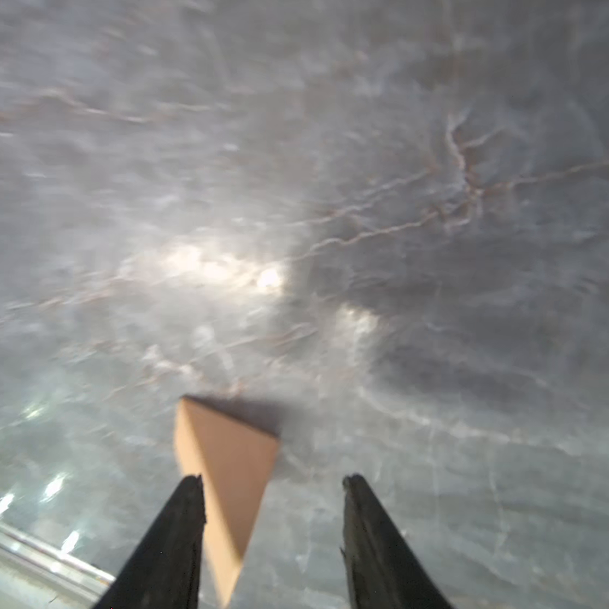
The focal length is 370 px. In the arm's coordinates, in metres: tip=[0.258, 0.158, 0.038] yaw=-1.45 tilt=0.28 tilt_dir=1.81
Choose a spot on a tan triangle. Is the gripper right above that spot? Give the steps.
Tan triangle: at (224, 451)
Going straight down, the gripper lands at: (298, 402)
Offset right in the picture ≈ -0.023 m
Offset up in the picture ≈ -0.017 m
Picture right, in the arm's axes = (cos(yaw), sin(yaw)) = (cos(-1.45), sin(-1.45)) = (0.121, -0.993)
Picture up, in the arm's axes = (-sin(yaw), cos(yaw)) = (0.993, 0.121)
Move = offset right × picture right + offset up × picture up = -0.023 × (0.121, -0.993) + (-0.017) × (0.993, 0.121) = (-0.020, 0.021) m
Goal = tip + move = (0.258, 0.158) + (-0.020, 0.021) = (0.238, 0.179) m
Distance to move = √((-0.020)² + 0.021²) = 0.029 m
Lined up (within 0.02 m)? 0.029 ≥ 0.02, so no
